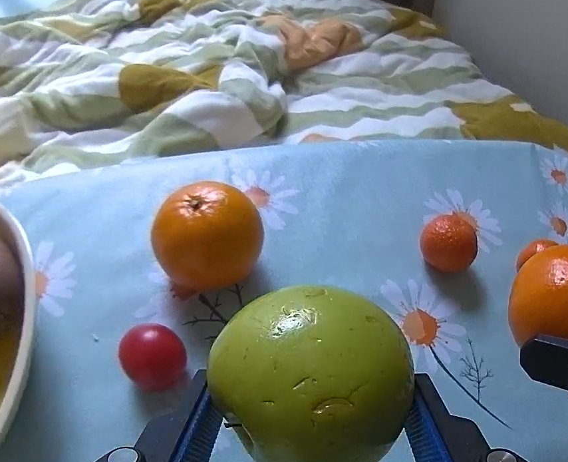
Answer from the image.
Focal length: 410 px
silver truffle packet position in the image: Not in frame.
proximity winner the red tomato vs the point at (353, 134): The red tomato.
